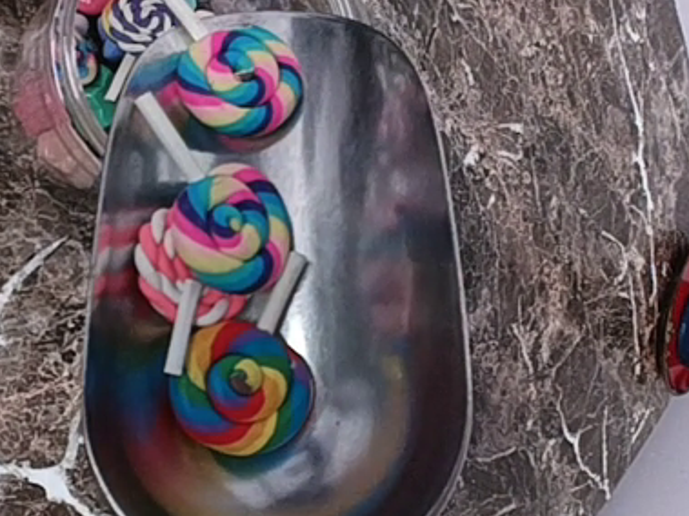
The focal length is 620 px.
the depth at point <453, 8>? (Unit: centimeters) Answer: around 31.8 cm
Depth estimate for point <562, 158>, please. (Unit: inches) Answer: around 15.5 in
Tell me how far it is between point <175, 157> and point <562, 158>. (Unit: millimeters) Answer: around 336 mm
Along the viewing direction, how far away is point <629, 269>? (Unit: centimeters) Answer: around 47.5 cm
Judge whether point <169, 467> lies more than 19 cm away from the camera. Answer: no
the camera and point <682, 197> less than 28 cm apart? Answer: no
